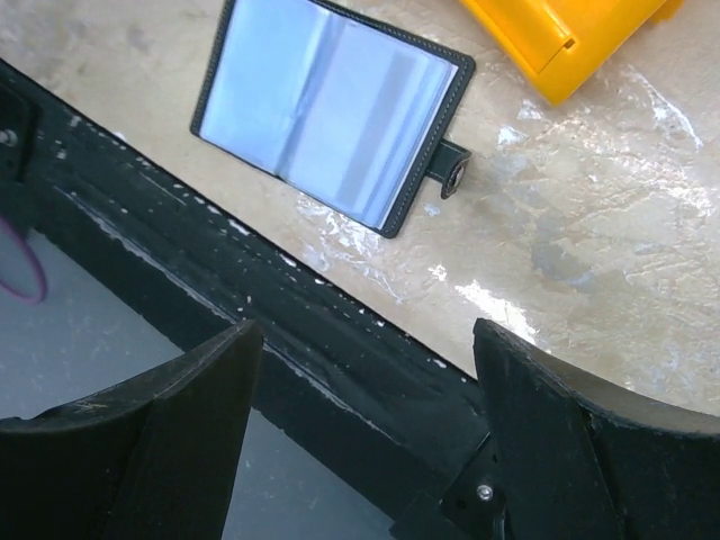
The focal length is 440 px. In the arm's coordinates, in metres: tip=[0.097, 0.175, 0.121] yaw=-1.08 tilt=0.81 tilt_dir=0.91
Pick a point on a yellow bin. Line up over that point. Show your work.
Yellow bin: at (558, 39)
Where the gripper would land: (445, 280)
Error right in the image ≈ 0.054 m
Error up in the image ≈ 0.106 m
Image right, in the arm's axes = (cos(yaw), sin(yaw)) = (cos(-1.08), sin(-1.08)) = (0.471, -0.882)
Image up, in the arm's axes = (-sin(yaw), cos(yaw)) = (0.882, 0.471)
Move = error right · image right + error up · image up = 0.054 · (0.471, -0.882) + 0.106 · (0.882, 0.471) = (0.119, 0.002) m
Target = tip + move = (0.097, 0.175) + (0.119, 0.002) = (0.216, 0.177) m
Distance to move = √(0.119² + 0.002²) = 0.119 m
Lined up before moving (within 0.02 m)? 0.119 ≥ 0.02, so no
